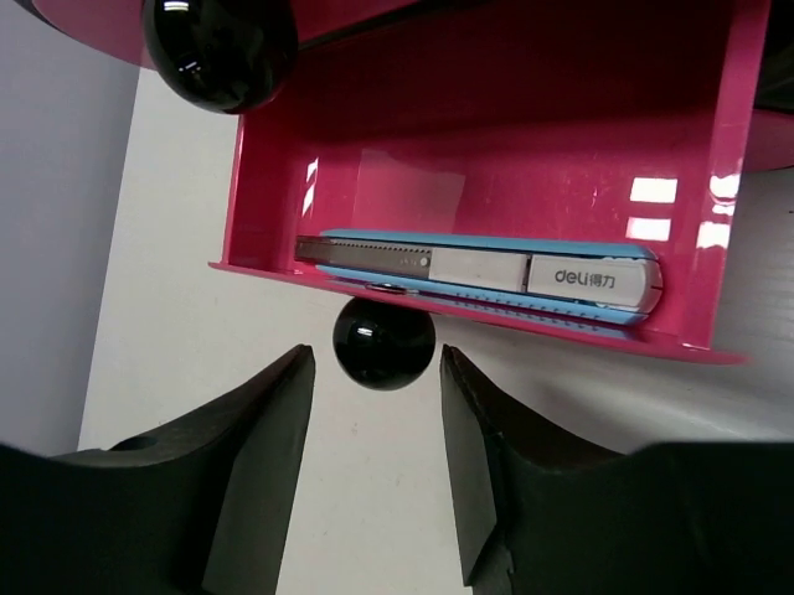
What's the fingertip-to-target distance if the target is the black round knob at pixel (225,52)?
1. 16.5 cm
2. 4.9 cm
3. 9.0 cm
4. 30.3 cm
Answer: 3. 9.0 cm
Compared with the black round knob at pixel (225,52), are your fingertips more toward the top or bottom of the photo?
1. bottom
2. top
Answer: 1. bottom
